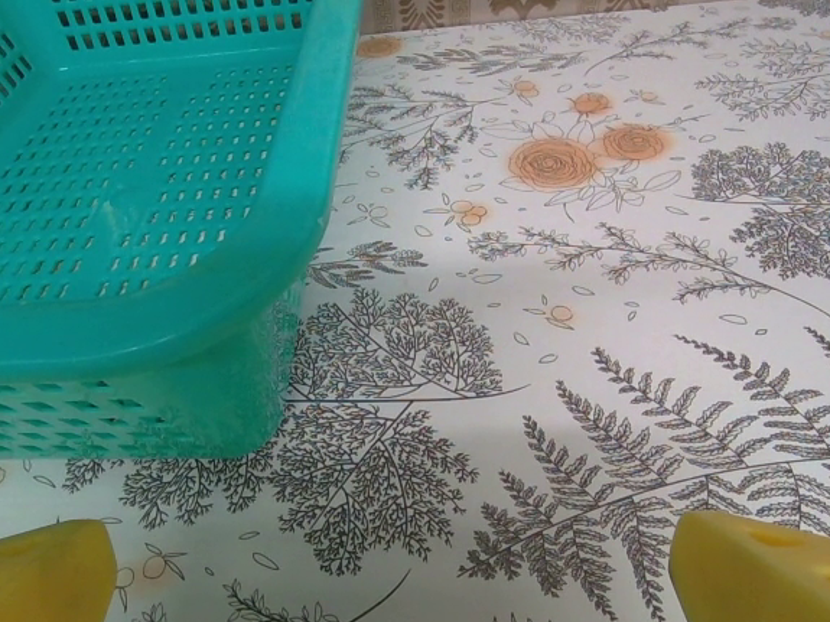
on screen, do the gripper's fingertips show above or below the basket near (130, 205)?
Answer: below
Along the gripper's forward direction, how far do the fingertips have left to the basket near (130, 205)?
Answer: 204 mm
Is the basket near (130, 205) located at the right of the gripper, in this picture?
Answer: no
